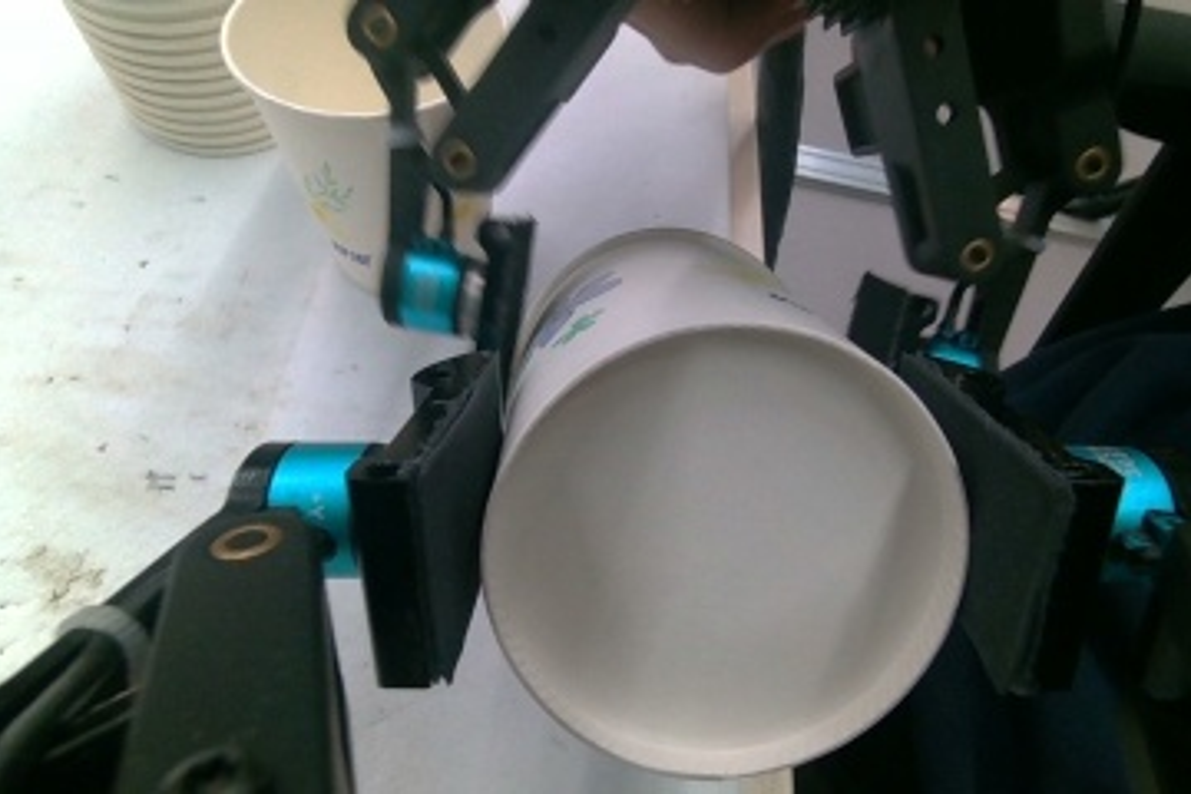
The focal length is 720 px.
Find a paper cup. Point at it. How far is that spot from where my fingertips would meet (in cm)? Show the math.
Where the fingertips would meet: pixel (696, 443), depth ~ 11.4 cm
Paper cup: pixel (726, 521), depth ~ 7.9 cm
Forward = object depth - fingertip depth = 7.9 - 11.4 = -3.5 cm
Right of the fingertips ~ 0.0 cm
Down from the fingertips ~ 0.6 cm
Straight-line distance = sqrt(forward**2 + right**2 + down**2) = sqrt((-3.5)**2 + 0.0**2 + 0.6**2) = 3.6 cm
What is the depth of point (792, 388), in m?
0.075
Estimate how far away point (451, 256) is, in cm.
12.3
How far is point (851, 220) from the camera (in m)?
1.234
